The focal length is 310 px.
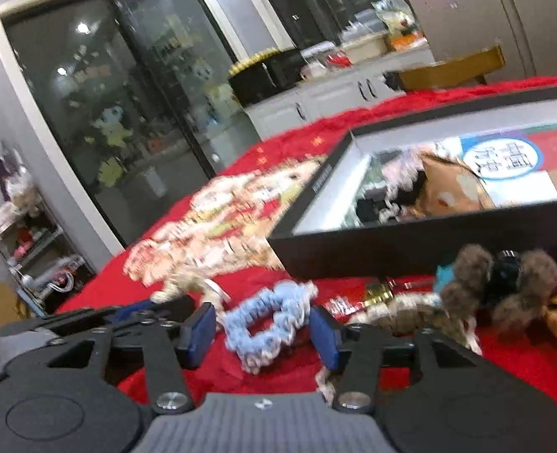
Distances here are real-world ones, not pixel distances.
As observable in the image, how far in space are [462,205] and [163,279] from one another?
1.030 feet

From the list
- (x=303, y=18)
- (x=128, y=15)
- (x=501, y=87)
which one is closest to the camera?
(x=501, y=87)

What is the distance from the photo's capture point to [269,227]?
33.2cm

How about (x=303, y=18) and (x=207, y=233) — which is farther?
(x=303, y=18)

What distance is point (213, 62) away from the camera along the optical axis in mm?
2161

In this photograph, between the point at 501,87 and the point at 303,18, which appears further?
the point at 303,18

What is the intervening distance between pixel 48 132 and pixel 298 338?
62.11 inches

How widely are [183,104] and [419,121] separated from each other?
76.08 inches

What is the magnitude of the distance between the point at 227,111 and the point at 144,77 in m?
0.696

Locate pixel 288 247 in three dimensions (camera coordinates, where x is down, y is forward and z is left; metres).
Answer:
(0.014, 0.214, -0.007)

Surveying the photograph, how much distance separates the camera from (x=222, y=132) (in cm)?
218.0

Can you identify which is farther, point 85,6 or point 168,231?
point 85,6

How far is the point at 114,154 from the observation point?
1.541 metres

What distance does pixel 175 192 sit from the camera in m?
1.876

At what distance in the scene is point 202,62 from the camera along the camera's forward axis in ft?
6.799

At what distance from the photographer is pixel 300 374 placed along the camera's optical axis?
155mm

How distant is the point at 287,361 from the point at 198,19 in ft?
8.686

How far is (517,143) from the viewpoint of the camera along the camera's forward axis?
0.736 ft

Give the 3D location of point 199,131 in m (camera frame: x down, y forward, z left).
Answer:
(-0.649, 2.014, 0.534)

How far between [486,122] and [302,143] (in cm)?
35.7

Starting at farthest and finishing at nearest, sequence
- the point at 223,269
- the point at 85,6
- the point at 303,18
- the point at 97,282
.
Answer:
the point at 303,18, the point at 85,6, the point at 97,282, the point at 223,269

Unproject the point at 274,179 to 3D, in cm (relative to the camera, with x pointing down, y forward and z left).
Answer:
(-7.1, 46.7, 0.5)

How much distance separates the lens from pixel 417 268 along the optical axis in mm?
171
